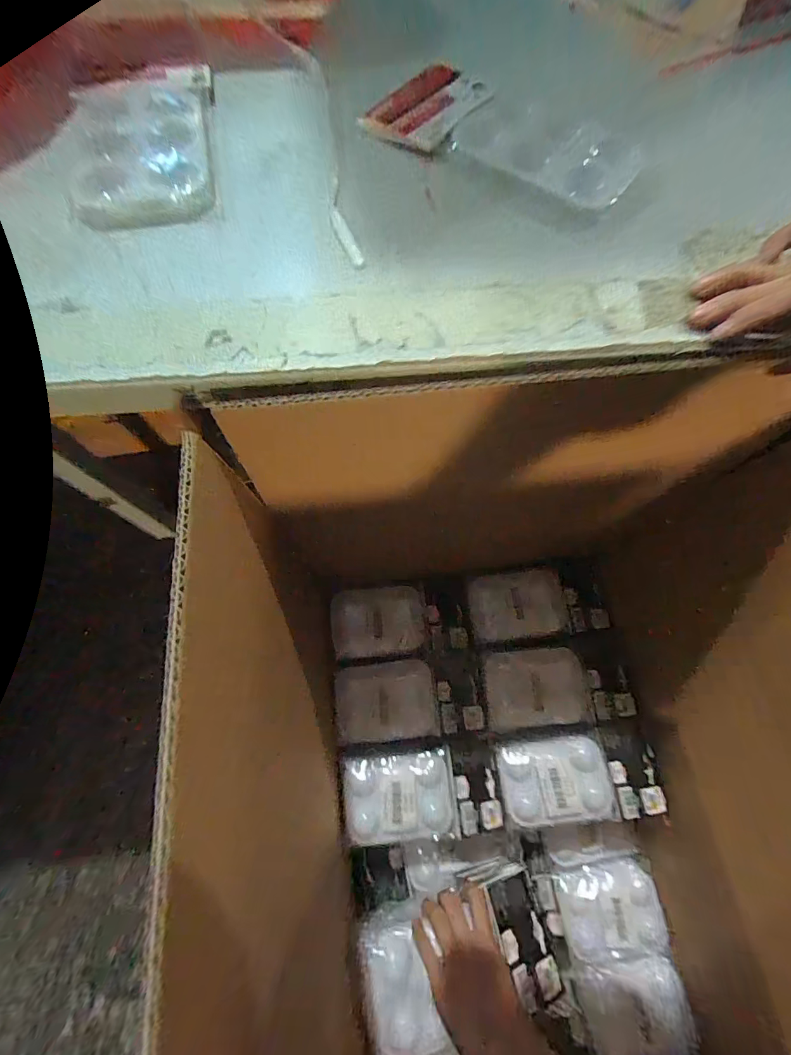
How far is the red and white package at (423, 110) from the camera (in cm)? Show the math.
Opposite edges: (357, 121), (492, 96)
Physical span ≈ 10.2 cm
Span in pixels = sqrt((492 - 357)^2 + (121 - 96)^2) = 137 px
Focal length ≈ 410 px
Depth = focal length * physical span / span in pixels = 410 * 10.2 / 137 = 30.5 cm
